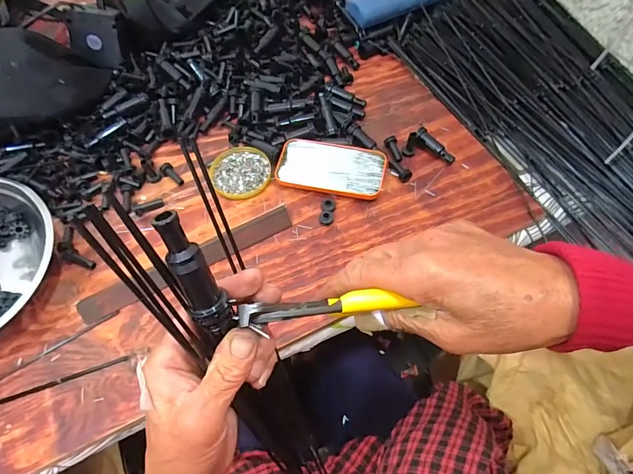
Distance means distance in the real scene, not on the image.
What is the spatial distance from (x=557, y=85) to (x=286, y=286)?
0.480 m

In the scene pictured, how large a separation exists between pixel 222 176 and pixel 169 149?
0.107m

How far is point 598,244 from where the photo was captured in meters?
0.505

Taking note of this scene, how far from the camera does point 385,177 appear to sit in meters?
0.542

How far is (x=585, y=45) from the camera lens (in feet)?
1.834

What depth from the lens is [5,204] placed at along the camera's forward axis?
49.6cm

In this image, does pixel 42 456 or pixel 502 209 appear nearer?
pixel 42 456

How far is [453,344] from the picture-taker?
0.725 feet

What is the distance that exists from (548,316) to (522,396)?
1.875 ft

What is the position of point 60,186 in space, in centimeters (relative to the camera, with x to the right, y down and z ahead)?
(-35.7, -7.1, 53.8)

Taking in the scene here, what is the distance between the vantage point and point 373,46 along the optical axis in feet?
2.158

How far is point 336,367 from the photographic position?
597 mm

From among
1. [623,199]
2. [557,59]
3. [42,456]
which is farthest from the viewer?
[557,59]

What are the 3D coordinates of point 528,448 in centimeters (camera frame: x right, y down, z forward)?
(36.9, 36.9, 67.2)

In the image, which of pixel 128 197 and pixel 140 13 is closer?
pixel 128 197

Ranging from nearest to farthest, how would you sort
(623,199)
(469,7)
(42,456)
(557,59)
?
(42,456) < (623,199) < (557,59) < (469,7)

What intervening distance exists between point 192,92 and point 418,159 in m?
0.359

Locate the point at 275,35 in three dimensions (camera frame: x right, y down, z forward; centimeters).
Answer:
(-6.9, -33.5, 64.0)

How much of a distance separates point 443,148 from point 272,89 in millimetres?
278

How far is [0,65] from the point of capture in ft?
1.697

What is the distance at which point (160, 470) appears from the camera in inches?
8.90

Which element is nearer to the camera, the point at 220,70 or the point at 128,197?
the point at 128,197

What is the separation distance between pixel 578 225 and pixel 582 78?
212 millimetres
